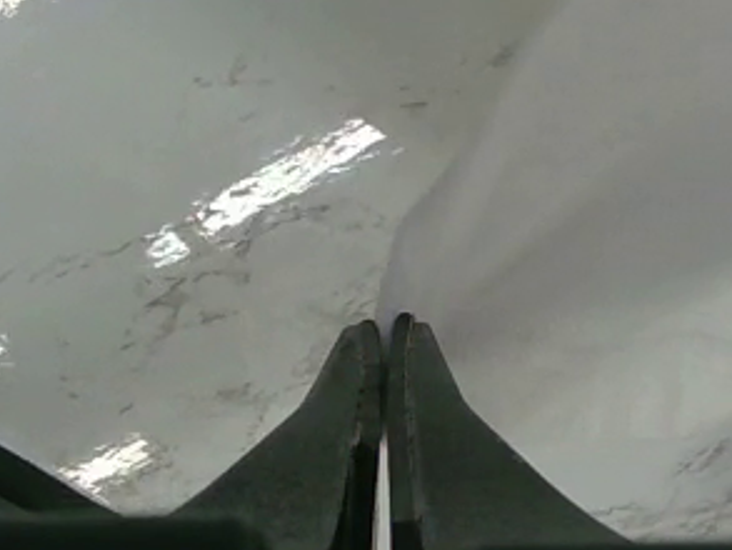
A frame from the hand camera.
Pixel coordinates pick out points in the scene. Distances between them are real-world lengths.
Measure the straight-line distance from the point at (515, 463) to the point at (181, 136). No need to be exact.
10 cm

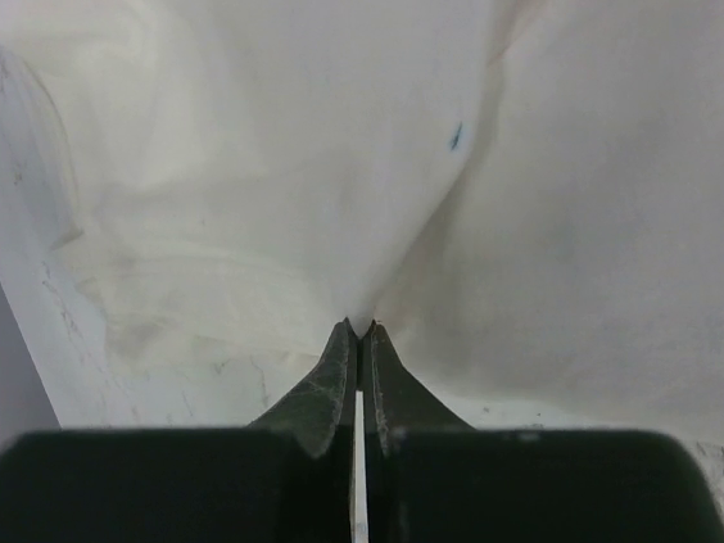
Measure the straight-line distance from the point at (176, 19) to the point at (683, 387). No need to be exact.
19 cm

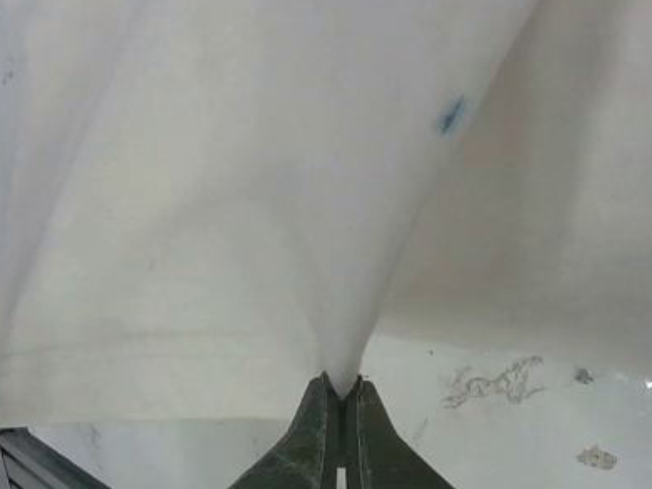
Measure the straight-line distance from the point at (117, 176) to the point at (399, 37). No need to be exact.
12 cm

